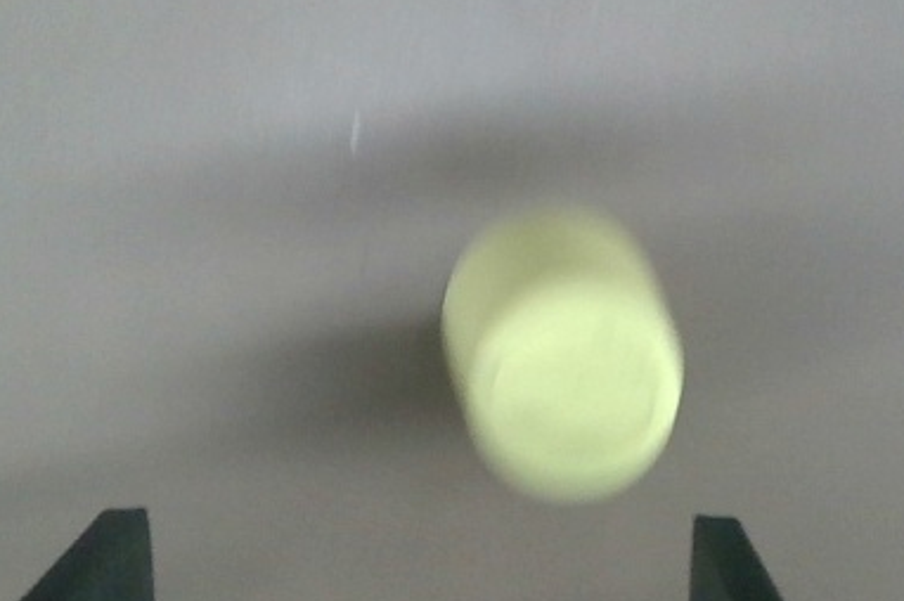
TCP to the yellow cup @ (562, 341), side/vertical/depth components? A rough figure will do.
In the tool frame, the yellow cup @ (562, 341) is offset from the fingertips by 1 inch right, 1 inch up and 3 inches forward.

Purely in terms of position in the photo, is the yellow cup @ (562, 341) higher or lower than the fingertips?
The yellow cup @ (562, 341) is higher in the photo.

